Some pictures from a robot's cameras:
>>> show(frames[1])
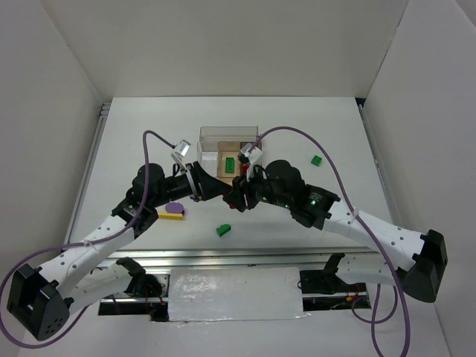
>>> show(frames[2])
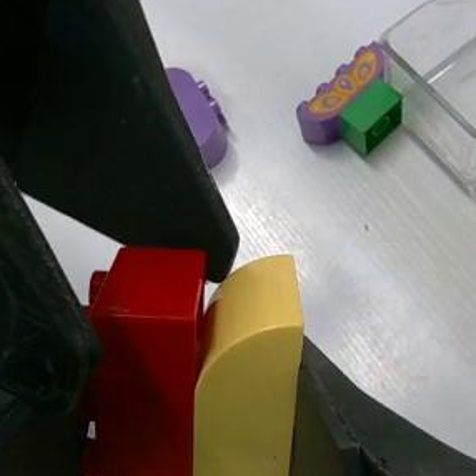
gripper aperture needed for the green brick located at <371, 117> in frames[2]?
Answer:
1.6 in.
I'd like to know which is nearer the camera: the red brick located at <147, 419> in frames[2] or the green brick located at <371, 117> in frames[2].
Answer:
The red brick.
